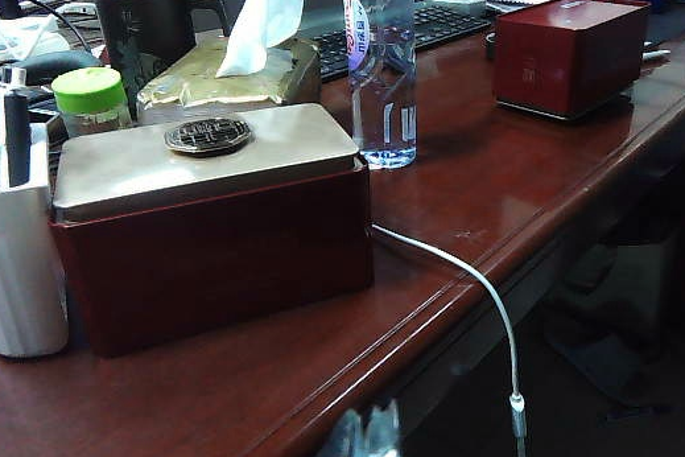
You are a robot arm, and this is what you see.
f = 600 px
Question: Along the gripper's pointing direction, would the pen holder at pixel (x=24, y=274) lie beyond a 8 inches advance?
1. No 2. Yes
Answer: 1.

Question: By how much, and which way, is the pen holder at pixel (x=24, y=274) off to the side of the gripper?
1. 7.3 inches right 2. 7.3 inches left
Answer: 2.

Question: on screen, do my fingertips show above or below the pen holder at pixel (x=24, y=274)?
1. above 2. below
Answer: 2.

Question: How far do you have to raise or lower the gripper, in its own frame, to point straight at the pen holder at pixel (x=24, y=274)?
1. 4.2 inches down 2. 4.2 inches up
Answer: 1.

